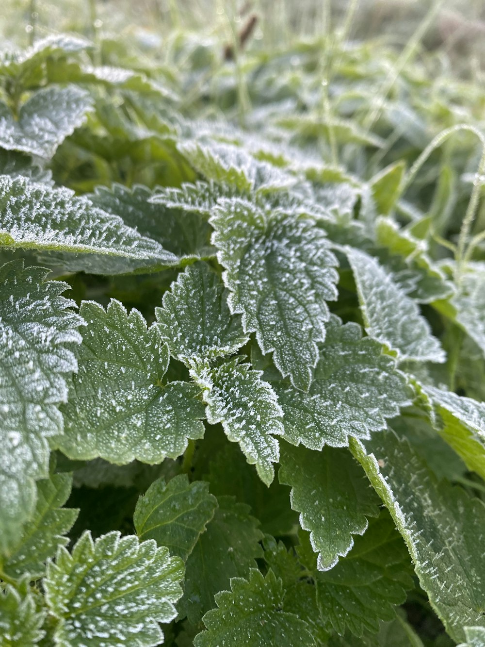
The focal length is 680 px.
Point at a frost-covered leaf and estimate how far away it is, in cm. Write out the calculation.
Pixel: (277, 282)
Edge pixels: (244, 200), (309, 384)
Size in the image = sqrt((309 - 244)**2 + (384 - 200)**2) = 195 px
Actual size ~ 4.8 cm
Distance from the camera = focal length * actual size / size in the image = 680 * 4.8 / 195 = 16.7 cm
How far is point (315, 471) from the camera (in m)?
0.159
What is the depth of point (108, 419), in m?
0.141
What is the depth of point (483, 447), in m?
0.161
